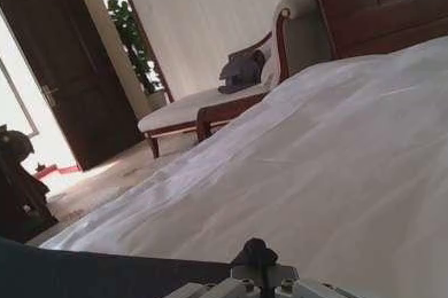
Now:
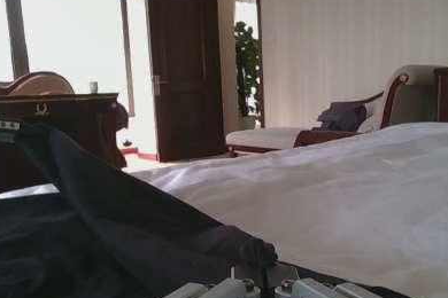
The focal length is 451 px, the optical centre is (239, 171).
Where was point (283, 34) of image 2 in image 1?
[156, 0]
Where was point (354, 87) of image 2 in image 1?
[244, 32]
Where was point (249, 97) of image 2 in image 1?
[150, 73]
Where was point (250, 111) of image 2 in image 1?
[156, 86]
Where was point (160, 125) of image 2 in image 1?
[69, 134]
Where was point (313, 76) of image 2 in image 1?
[201, 33]
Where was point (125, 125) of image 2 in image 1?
[30, 150]
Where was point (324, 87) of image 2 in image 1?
[216, 40]
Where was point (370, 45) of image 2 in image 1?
out of view
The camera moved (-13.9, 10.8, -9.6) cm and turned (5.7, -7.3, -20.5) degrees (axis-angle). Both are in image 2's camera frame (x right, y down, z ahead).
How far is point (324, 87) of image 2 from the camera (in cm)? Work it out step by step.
Match in image 1: (216, 40)
Lens distortion: small
Without the rotation = (216, 40) rotated by (-5.7, 7.3, 20.5) degrees = (311, 96)
Shift in x = 311 − 324 = -13 px
Pixels from centre = 311 − 239 = 72 px
Depth = (focal length × move right − pixels from centre × move ahead) ÷ shift = (451 × (-13.9) − 72 × (-9.6)) ÷ (-13) = (-6268.9 − (-691.2)) ÷ (-13) = -5577.7 ÷ (-13) = 429.1 cm
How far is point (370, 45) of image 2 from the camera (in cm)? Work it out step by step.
Match in image 1: out of view, so can't triangulate
Depth ≈ 380.3 cm
